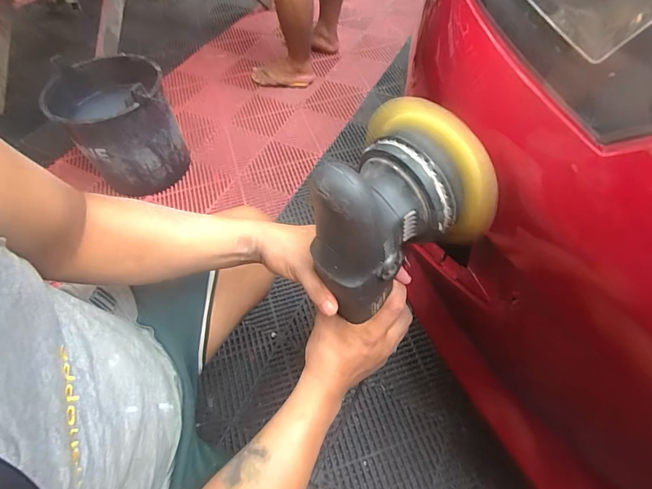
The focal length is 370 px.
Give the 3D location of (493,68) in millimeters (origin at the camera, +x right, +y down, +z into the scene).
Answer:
(240, -252, 529)

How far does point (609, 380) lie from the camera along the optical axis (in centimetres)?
37.4

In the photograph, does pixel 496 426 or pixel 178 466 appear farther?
pixel 496 426

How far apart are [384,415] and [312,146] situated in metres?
0.84

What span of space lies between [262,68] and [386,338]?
137.2 centimetres

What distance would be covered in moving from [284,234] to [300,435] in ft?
0.69

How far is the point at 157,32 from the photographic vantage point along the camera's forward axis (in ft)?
5.81

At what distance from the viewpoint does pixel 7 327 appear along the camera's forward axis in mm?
241

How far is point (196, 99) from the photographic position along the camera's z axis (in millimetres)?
1460

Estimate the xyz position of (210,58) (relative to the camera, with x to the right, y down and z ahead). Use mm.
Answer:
(-525, -846, 1673)

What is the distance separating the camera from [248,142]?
4.169 ft

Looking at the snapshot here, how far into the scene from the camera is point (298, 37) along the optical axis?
4.310 ft

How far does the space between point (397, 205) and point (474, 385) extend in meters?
0.38

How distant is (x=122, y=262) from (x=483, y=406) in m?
0.52

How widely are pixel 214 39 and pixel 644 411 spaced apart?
1.95 meters

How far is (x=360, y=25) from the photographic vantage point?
67.00 inches

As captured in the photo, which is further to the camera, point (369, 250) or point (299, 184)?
point (299, 184)

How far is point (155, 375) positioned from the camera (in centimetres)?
42.3

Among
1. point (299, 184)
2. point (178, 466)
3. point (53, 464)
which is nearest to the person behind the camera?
point (53, 464)

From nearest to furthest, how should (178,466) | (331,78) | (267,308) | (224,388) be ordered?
(178,466) → (224,388) → (267,308) → (331,78)

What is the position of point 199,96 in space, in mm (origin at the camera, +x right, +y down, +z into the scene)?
(-508, -594, 1477)

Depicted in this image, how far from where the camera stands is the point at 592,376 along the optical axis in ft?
1.27

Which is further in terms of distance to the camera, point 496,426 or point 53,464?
point 496,426
